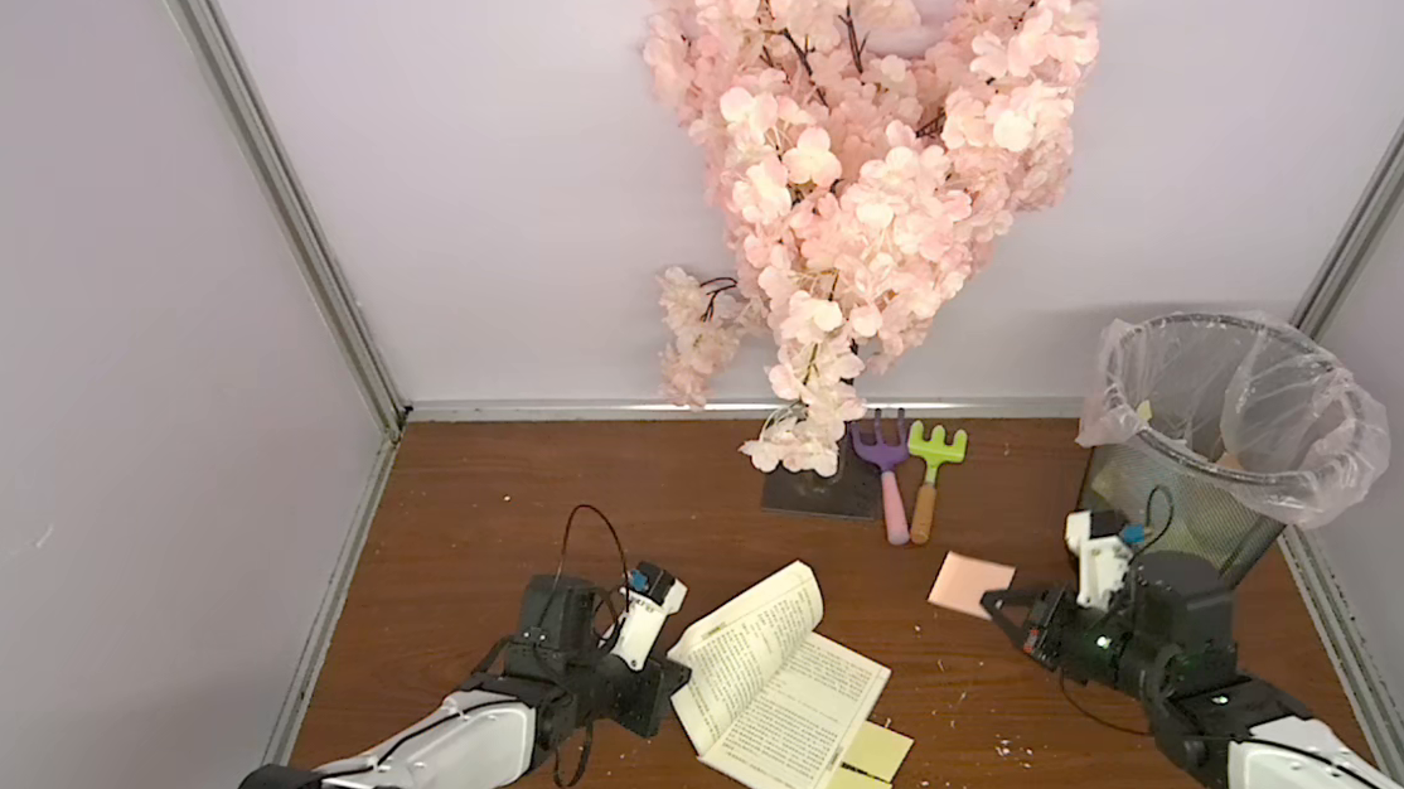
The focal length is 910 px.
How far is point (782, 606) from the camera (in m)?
0.94
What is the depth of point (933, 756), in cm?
92.0
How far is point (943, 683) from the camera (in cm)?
97.9
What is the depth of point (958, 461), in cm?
117.5
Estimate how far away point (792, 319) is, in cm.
73.1
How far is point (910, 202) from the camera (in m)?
0.62
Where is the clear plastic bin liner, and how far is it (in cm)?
(1252, 407), 95.7 cm
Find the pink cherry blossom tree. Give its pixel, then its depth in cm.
(842, 177), 67.4 cm
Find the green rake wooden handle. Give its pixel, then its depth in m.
(934, 449), 1.178 m
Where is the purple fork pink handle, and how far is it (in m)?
(882, 453), 1.184 m
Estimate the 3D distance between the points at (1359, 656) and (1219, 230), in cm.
51.4
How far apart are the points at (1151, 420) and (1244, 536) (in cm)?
20.1
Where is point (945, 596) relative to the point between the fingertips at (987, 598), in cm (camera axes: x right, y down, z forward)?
-3.2, 0.3, 3.4
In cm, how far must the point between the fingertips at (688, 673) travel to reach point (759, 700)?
8.7
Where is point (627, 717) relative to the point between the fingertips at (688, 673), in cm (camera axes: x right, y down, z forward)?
-4.8, 2.3, -8.8
